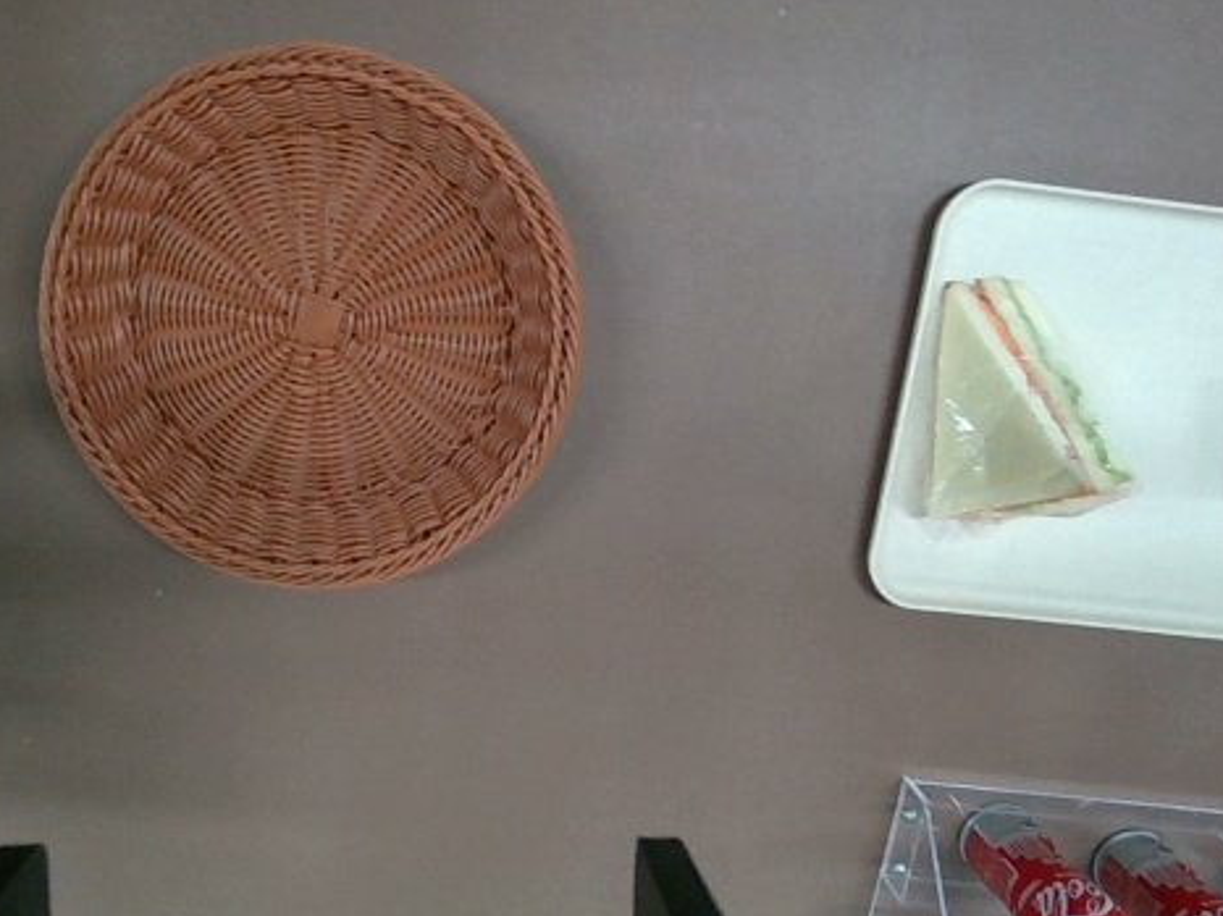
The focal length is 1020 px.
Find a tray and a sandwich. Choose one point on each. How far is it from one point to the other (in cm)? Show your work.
Tray: at (1177, 300), depth: about 61.0 cm
Sandwich: at (1019, 444), depth: about 59.8 cm
Offset across the image: about 13.4 cm
Depth offset = 61.0 - 59.8 = 1.2 cm
Straight-line distance = sqrt(offset across the image^2 + depth offset^2) = sqrt(13.4^2 + 1.2^2) = 13.5 cm
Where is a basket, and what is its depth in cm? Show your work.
Position in the image: (313, 292)
Edge pixels: (40, 314), (578, 314)
Size in the image = 578 - 40 = 538 px
Actual size: about 28.9 cm
Depth = focal length * actual size / size in the image = 1020 * 28.9 / 538 = 54.8 cm
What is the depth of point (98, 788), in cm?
66.2
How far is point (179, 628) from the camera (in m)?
0.64
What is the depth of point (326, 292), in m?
0.59
